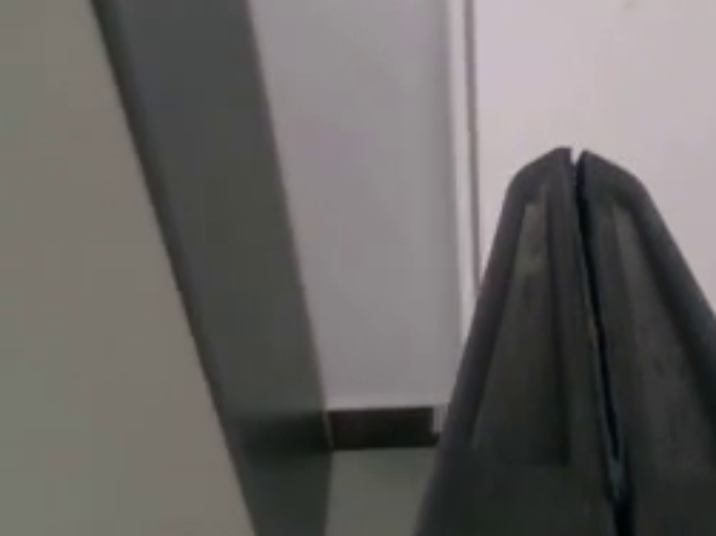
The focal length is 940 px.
### Which object lies further away from the lens, the point at (249, 366) or the point at (440, 186)?
the point at (440, 186)

### If I drew a straight line from the point at (221, 61) to the point at (380, 349), how long would it be (cm)?
approximately 43.4 cm

### Which of these is closer to the viewer: the point at (218, 27) or the point at (380, 349)?
the point at (218, 27)

### Is the point at (532, 1) less than 60 cm out from the lens?
yes

### How far is the point at (221, 61) from where the picture was taken (cm)?
approximately 68.8 cm

### How far does the point at (218, 27) sit from the point at (440, 186) (cm)?
approximately 28.2 cm

